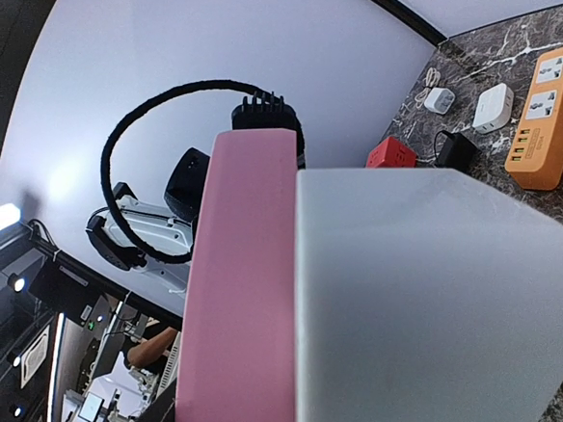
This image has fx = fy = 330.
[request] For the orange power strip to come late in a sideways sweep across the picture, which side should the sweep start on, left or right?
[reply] left
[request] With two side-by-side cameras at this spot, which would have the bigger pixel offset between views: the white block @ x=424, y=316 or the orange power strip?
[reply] the white block
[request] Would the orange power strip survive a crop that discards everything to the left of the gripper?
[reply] yes
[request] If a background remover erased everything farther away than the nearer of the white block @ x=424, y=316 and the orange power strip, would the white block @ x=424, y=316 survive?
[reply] yes
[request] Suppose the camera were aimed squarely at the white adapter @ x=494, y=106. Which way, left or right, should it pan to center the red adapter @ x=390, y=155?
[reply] left
